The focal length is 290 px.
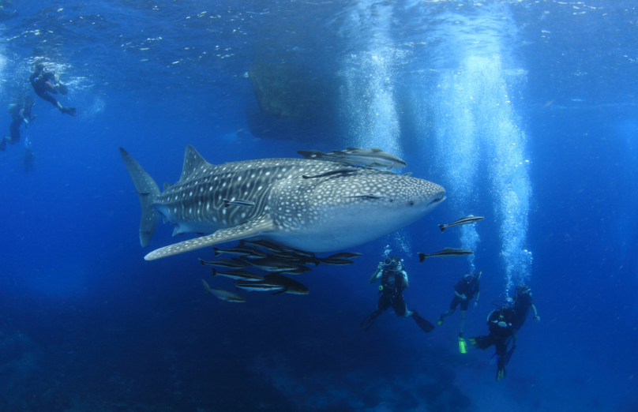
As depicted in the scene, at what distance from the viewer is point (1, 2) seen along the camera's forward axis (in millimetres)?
12406

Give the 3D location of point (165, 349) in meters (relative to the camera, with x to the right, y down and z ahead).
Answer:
(-5.86, 5.47, 11.06)

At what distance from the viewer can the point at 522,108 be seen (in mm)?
37562

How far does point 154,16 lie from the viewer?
13.9 meters

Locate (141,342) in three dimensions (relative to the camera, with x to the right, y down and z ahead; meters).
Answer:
(-7.03, 5.40, 11.51)

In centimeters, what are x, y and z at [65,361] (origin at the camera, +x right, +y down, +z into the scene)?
(-952, 582, 1088)

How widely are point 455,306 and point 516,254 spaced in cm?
6176

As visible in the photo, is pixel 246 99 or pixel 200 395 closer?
pixel 200 395

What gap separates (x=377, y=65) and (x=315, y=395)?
19.8 m

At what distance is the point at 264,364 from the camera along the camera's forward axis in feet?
35.8

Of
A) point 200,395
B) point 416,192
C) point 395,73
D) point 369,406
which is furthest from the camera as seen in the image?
point 395,73

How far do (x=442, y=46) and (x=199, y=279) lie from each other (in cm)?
1988

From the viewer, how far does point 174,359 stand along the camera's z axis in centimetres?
1049

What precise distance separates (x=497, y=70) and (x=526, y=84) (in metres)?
6.59

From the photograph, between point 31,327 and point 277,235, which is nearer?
point 277,235

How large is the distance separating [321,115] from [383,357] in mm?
14879

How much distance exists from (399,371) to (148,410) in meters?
10.3

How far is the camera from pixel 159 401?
854 cm

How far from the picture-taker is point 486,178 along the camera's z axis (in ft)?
217

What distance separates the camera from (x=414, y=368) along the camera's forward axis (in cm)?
1436

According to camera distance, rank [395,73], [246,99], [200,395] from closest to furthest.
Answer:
[200,395] < [395,73] < [246,99]

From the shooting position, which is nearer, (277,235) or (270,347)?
(277,235)

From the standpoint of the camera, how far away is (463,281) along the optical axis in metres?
12.0
